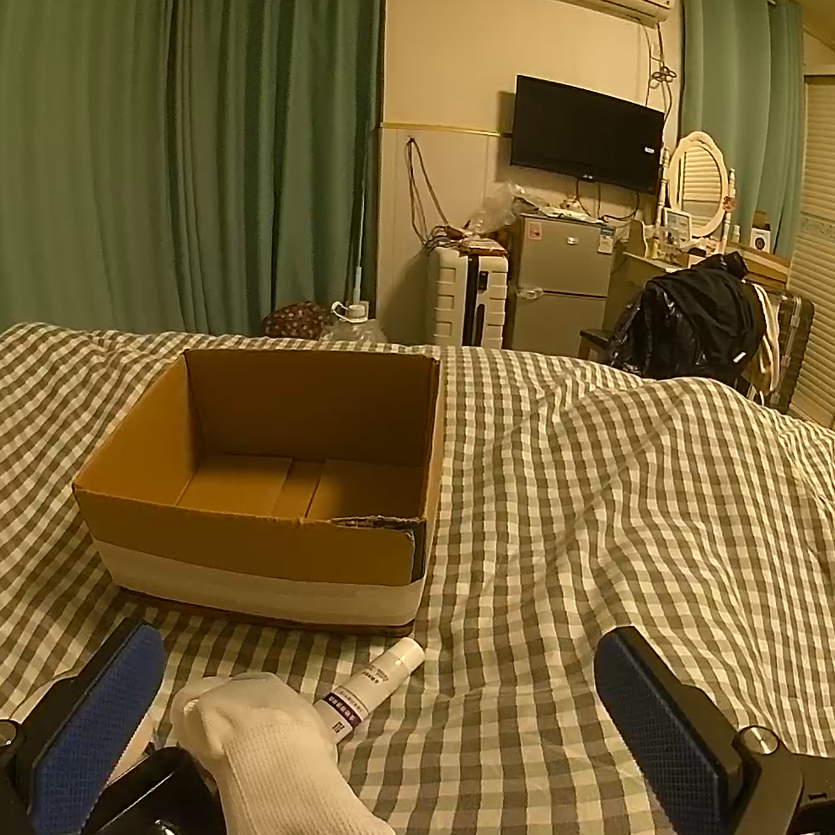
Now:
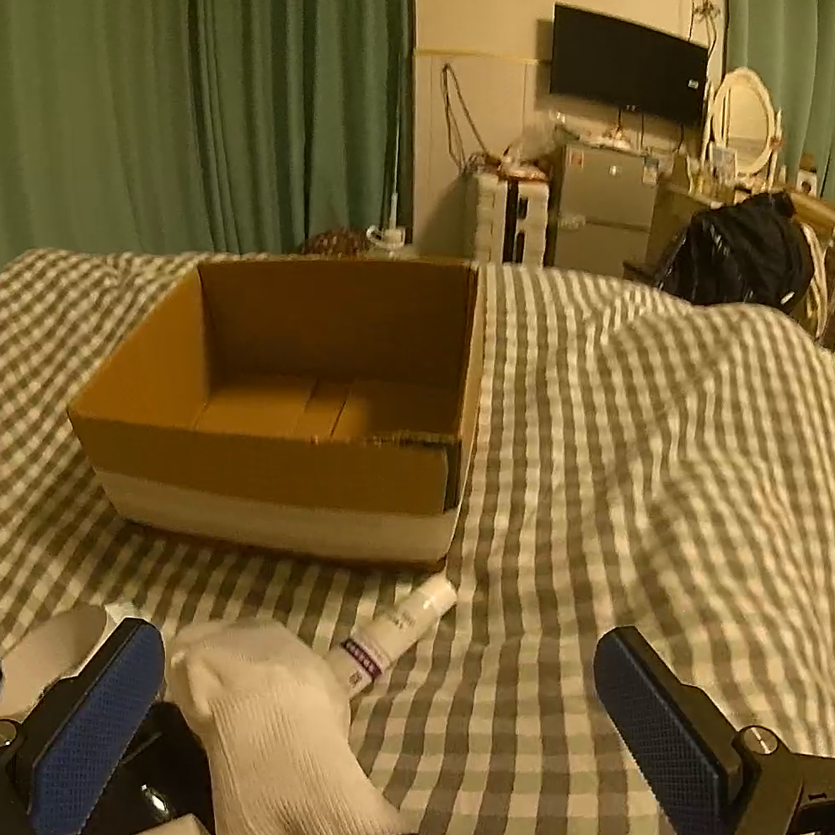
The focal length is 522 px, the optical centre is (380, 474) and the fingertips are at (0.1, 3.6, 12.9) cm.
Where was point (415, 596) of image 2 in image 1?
[387, 656]
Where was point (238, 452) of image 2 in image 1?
[232, 532]
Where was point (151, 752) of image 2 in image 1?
[163, 791]
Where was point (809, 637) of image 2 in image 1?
[743, 674]
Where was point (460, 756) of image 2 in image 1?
[434, 784]
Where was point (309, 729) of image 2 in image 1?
[307, 760]
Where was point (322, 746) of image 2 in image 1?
[319, 772]
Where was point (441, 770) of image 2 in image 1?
[418, 796]
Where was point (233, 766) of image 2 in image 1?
[244, 792]
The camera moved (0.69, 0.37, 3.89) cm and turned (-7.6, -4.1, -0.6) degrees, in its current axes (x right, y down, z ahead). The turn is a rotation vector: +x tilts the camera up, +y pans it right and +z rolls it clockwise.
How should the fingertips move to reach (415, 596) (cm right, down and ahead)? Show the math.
Match in image 1: (387, 656)
Lens distortion: too large to triangulate
Depth by eye ≈ 26.4 cm
Right of the camera = (x - centre x) · depth / focal length = (415 - 380) · 26.4 / 522 = 1.8 cm
Down from the camera = (y - centre y) · depth / focal length = (596 - 474) · 26.4 / 522 = 6.2 cm
Offset = (right, down, depth) - fingertips = (1.8, 6.2, 26.4) - (0.1, 3.6, 12.9) = (1.7, 2.6, 13.5) cm
Between the fingers? no
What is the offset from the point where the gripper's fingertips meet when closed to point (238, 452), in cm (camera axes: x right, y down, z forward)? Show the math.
Match in image 1: (232, 532)
Lens distortion: small
With the camera's turn undone = (232, 532) rotated by (7.6, 4.1, 0.6) degrees = (272, 461)
Parallax in x = 272 - 238 = 34 px
Pixels from centre = 272 - 380 = -108 px
Depth = (focal length · move right - pixels from centre · move ahead) / parallax = (522 · 0.69 - (-108) · 3.89) / 34 = (360.18 - (-420.12)) / 34 = 780.3 / 34 = 22.9 cm
Right of the camera ≈ -6.4 cm
Down from the camera ≈ -1.0 cm
Offset = (right, down, depth) - fingertips = (-6.4, -1.0, 22.9) - (0.1, 3.6, 12.9) = (-6.5, -4.6, 10.0) cm
Between the fingers? no
